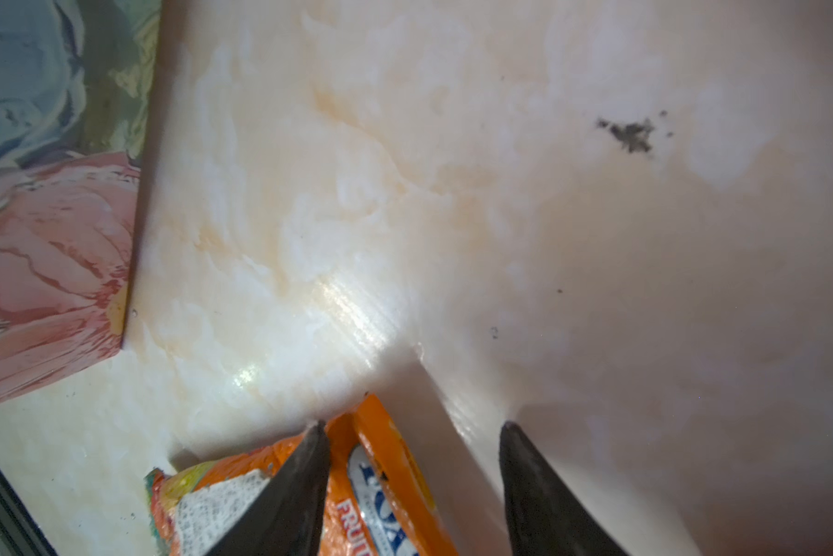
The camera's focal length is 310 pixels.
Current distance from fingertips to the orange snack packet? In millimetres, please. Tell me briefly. My estimate: 20 mm.
